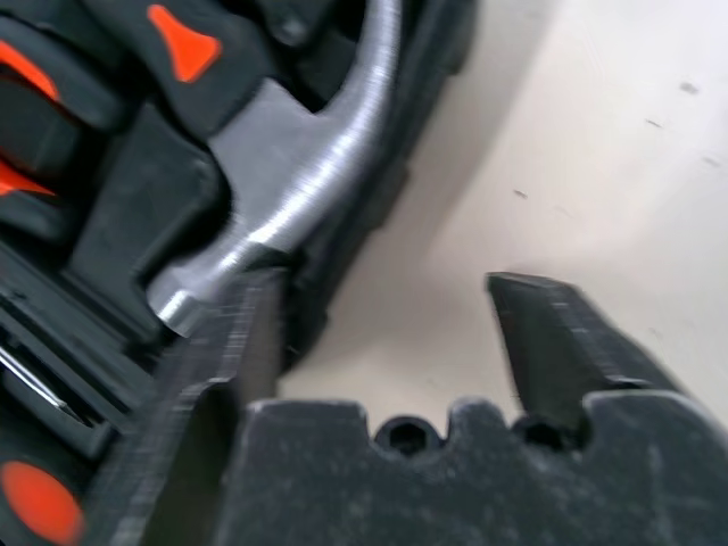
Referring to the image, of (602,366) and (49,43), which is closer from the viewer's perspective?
(602,366)

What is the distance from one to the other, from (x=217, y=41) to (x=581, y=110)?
92 mm

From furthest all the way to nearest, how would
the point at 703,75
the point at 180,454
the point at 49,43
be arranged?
the point at 49,43 → the point at 703,75 → the point at 180,454

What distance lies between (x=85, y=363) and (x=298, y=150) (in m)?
0.085

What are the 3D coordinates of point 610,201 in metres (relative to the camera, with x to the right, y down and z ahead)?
(0.060, -0.016, 0.109)

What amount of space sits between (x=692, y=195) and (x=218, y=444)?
4.50 inches

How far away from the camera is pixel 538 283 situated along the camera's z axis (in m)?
0.096

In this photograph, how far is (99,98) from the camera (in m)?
0.123

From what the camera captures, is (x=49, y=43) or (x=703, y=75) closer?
(x=703, y=75)

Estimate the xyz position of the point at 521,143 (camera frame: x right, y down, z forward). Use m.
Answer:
(0.040, -0.031, 0.114)

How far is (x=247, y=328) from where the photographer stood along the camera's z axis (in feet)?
0.246

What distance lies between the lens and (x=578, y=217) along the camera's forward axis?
4.33 inches

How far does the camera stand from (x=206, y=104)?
0.114 metres

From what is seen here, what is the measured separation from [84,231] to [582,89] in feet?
0.454

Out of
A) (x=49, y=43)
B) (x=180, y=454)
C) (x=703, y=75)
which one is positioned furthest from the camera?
(x=49, y=43)

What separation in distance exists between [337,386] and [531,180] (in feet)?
0.243

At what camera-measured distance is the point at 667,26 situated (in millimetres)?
107

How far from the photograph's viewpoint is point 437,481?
4.9 cm

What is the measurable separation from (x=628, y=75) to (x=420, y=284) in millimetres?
71

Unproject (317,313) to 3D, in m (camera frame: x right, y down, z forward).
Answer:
(-0.012, 0.012, 0.116)

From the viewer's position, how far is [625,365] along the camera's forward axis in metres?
0.066

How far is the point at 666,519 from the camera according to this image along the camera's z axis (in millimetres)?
45
